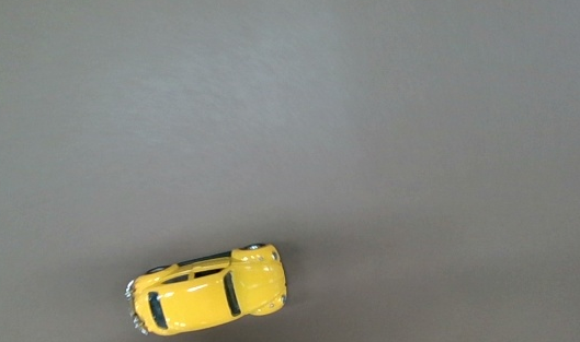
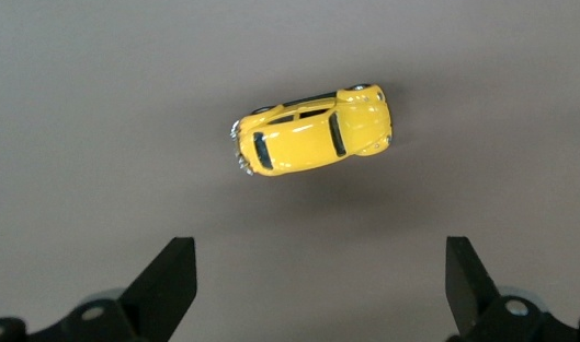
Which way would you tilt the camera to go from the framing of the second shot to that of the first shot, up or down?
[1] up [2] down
[1]
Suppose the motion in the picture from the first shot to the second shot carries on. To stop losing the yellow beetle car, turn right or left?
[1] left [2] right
[2]
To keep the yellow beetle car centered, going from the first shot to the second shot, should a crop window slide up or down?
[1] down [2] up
[2]
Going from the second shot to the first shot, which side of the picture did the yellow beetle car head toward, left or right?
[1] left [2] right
[1]
